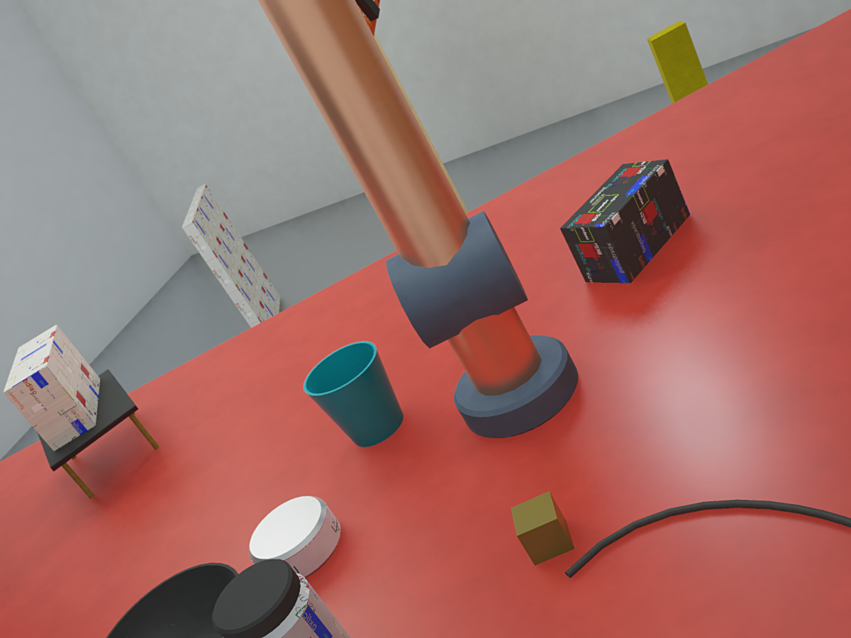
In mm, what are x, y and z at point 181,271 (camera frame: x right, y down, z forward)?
(-1339, -258, 4972)

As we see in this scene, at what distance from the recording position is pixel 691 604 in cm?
60.6

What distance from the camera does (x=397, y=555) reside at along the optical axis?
79.5 centimetres

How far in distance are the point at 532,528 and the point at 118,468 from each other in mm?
737

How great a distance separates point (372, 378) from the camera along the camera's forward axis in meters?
0.93

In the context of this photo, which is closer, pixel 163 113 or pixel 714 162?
pixel 714 162

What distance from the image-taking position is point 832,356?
738 mm

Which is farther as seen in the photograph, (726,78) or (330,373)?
(726,78)

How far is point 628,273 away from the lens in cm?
98.1

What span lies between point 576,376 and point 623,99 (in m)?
3.22

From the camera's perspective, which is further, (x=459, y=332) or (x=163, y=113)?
(x=163, y=113)

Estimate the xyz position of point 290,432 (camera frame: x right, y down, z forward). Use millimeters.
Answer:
(-161, 135, 1079)

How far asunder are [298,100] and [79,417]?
11.149 ft

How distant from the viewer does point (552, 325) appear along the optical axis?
99.1 centimetres

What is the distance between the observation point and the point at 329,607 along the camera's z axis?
78.0cm

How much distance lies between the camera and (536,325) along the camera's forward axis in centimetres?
100.9

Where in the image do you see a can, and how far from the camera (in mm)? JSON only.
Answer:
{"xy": [297, 535], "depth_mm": 829}

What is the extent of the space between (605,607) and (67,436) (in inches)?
31.60
